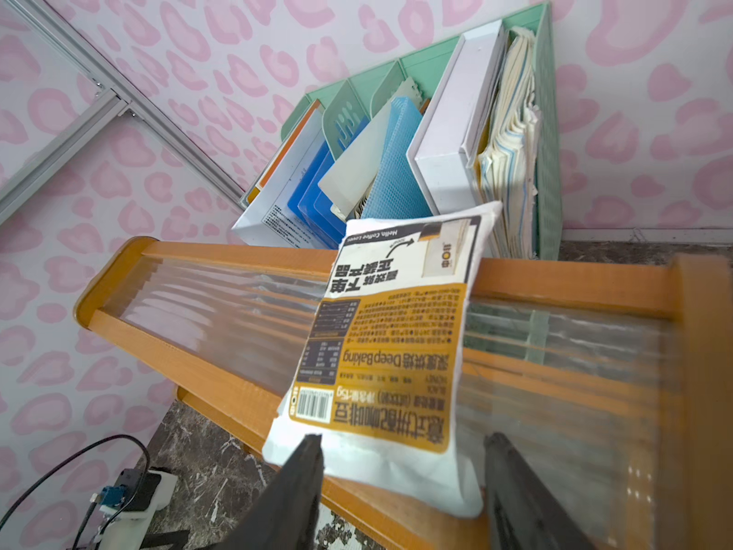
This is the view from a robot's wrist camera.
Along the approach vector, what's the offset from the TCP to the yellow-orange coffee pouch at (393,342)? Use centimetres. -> 3.6 centimetres ahead.
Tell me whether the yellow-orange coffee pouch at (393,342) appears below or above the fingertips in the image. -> The yellow-orange coffee pouch at (393,342) appears above the fingertips in the image.
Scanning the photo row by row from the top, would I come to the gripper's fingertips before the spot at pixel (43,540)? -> Yes.
